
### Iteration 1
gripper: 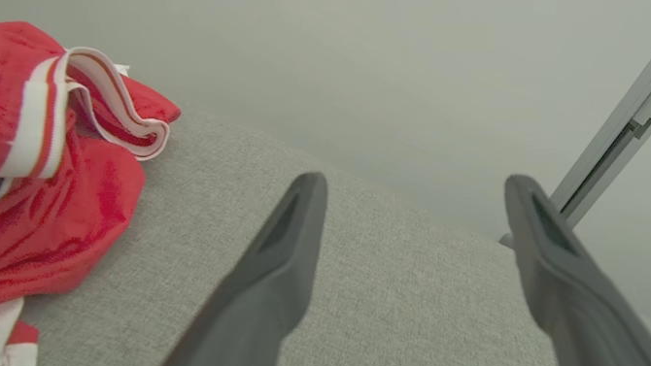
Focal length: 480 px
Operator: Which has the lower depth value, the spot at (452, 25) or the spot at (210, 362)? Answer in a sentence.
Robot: The spot at (452, 25) and the spot at (210, 362) differ in depth, and the closer of them is the spot at (210, 362).
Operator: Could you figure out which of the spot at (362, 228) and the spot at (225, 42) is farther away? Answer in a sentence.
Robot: Of the two, the spot at (362, 228) and the spot at (225, 42), the farther is the spot at (225, 42).
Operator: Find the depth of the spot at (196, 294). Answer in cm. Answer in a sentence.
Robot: Looking through the camera, the spot at (196, 294) is about 28.0 centimeters away.

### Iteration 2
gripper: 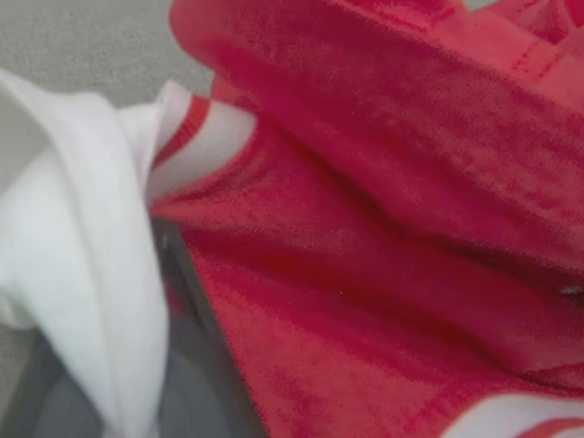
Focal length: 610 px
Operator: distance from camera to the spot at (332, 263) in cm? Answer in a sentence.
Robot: The range from the camera to the spot at (332, 263) is 14.5 centimeters.

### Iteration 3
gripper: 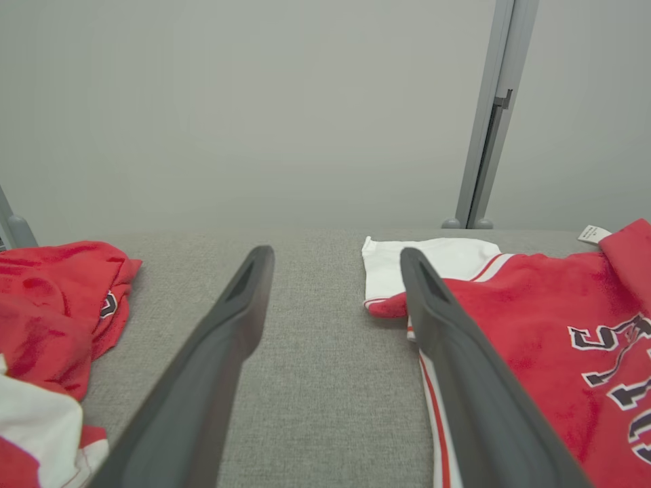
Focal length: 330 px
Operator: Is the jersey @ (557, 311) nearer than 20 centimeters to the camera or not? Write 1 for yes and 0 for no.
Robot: 0
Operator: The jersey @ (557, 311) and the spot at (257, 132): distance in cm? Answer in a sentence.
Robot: In the real scene, the jersey @ (557, 311) and the spot at (257, 132) are separated by 55.5 centimeters, point to point.
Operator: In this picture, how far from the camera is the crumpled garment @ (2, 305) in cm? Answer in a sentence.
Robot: The depth of the crumpled garment @ (2, 305) is 20.7 centimeters.
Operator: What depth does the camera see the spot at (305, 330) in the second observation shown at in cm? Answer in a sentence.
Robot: Along the camera's viewing axis, the spot at (305, 330) in the second observation shown is 14.9 centimeters out.
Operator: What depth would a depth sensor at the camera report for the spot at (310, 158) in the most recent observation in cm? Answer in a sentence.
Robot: Relative to the camera, the spot at (310, 158) in the most recent observation sits at a depth of 64.6 centimeters.
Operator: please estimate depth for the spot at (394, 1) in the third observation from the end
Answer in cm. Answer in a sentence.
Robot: The spot at (394, 1) in the third observation from the end has a depth from the camera of 62.9 centimeters.
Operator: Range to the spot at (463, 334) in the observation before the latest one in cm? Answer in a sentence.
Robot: The camera sees the spot at (463, 334) in the observation before the latest one at a depth of 15.4 centimeters.
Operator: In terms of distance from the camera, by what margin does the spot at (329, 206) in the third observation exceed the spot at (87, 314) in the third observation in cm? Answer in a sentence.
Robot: Relative to the spot at (87, 314) in the third observation, the spot at (329, 206) in the third observation is further back by 44.2 centimeters.
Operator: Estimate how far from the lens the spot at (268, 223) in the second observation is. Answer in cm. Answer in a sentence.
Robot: The camera sees the spot at (268, 223) in the second observation at a depth of 13.7 centimeters.
